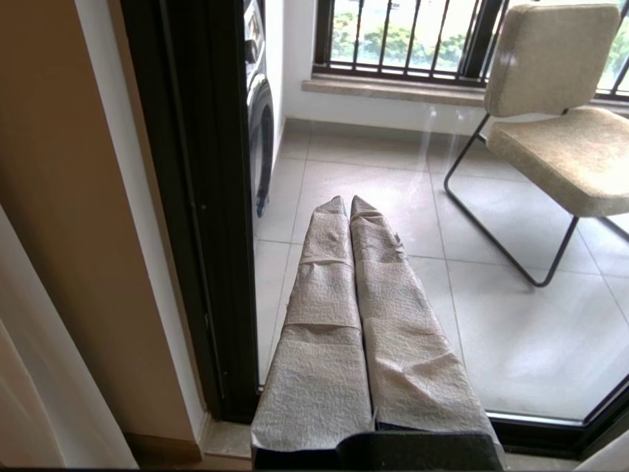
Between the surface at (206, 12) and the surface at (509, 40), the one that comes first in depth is the surface at (206, 12).
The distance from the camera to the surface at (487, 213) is 6.2 ft.
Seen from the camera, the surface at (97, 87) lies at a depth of 1.5 ft.
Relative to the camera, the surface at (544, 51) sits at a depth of 5.3 ft.
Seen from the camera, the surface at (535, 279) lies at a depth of 5.3 ft.
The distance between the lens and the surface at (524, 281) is 5.4 ft.
